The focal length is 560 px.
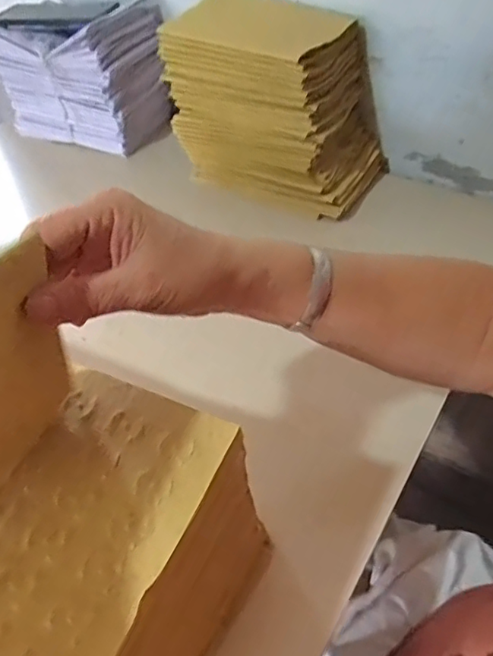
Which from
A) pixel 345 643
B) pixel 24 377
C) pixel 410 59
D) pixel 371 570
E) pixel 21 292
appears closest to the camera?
pixel 21 292

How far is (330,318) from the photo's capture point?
1.164 feet

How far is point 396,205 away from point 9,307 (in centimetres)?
62.6

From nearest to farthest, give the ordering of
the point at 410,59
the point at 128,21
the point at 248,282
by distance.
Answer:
the point at 248,282 < the point at 410,59 < the point at 128,21

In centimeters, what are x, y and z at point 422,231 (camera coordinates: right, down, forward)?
(24.2, -13.2, 76.6)

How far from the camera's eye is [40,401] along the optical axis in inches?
11.92

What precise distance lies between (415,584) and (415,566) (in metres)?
0.015

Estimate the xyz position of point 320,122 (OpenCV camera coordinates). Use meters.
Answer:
(0.081, -0.224, 0.612)

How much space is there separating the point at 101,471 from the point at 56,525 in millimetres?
35

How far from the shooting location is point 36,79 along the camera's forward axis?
31.40 inches

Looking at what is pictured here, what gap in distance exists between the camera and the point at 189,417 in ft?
1.063

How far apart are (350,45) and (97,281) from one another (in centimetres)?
52.4

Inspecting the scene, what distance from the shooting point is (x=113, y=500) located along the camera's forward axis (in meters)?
0.298

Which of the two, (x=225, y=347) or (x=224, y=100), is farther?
(x=224, y=100)

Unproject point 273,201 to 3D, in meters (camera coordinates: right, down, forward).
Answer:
(0.035, -0.164, 0.731)

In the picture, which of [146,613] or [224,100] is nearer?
[146,613]

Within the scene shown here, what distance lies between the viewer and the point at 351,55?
66.2 cm

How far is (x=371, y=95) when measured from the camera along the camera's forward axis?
709mm

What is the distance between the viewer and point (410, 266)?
1.173ft

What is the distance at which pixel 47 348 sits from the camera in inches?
11.76

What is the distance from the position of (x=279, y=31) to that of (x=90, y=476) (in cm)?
60.4

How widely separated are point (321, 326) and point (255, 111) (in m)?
0.387

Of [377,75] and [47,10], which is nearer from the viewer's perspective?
[377,75]
